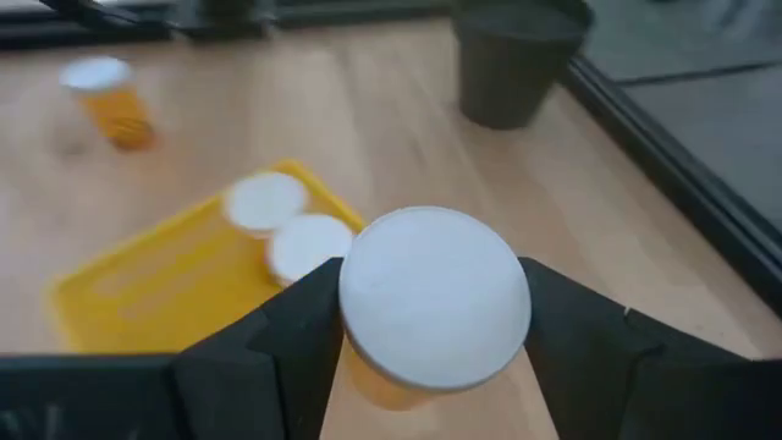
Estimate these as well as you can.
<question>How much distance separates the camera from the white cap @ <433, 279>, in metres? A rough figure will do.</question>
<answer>I'd estimate 0.10 m.</answer>
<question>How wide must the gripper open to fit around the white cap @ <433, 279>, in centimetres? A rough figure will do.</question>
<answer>The white cap @ <433, 279>: about 4 cm.</answer>
